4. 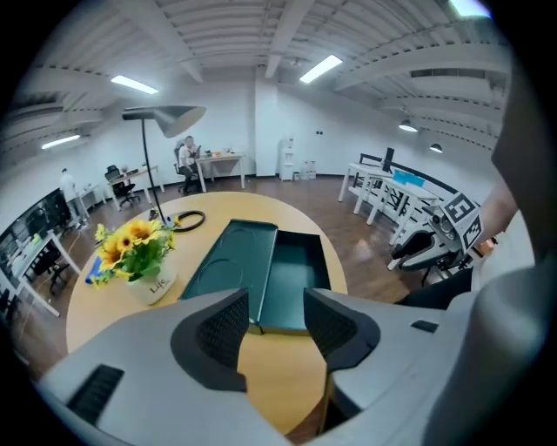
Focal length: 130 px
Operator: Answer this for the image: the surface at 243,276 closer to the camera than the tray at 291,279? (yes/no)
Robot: Yes
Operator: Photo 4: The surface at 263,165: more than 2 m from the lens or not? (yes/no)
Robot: Yes
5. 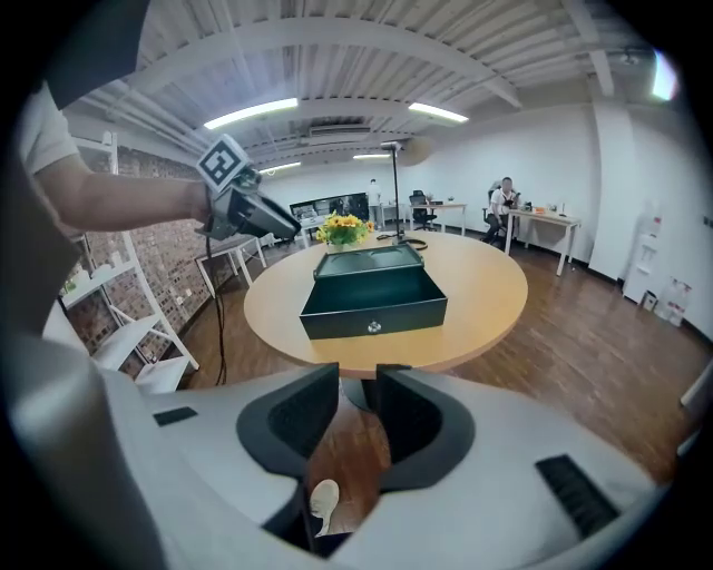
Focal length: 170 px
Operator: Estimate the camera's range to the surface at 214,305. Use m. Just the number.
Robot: 1.99
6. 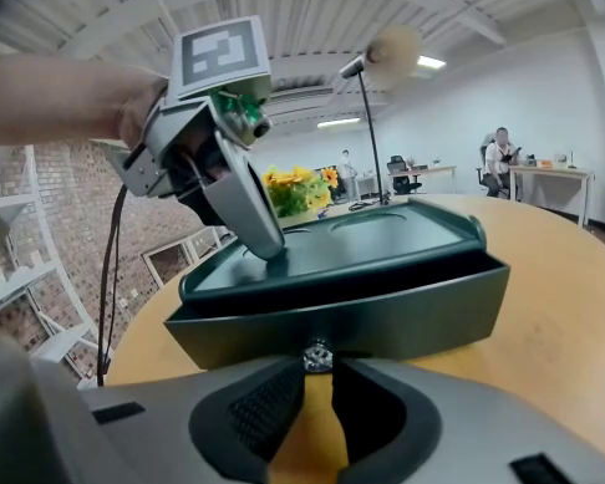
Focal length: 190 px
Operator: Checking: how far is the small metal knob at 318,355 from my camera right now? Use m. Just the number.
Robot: 0.10
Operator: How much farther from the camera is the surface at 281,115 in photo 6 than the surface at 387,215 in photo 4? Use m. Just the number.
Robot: 1.74
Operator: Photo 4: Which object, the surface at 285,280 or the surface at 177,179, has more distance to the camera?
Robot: surface at 177,179
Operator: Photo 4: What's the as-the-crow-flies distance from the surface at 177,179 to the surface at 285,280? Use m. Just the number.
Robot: 4.44
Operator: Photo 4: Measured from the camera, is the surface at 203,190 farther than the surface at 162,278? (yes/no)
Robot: Yes
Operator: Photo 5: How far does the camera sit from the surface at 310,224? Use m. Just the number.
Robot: 2.66
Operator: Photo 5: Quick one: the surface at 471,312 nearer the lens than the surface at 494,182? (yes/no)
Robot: Yes
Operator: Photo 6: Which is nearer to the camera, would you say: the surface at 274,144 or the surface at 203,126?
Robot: surface at 203,126
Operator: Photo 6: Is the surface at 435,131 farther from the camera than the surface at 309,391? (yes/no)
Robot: Yes
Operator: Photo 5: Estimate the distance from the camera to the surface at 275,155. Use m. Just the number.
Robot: 3.72
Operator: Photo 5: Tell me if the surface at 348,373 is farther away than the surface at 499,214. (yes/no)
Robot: No
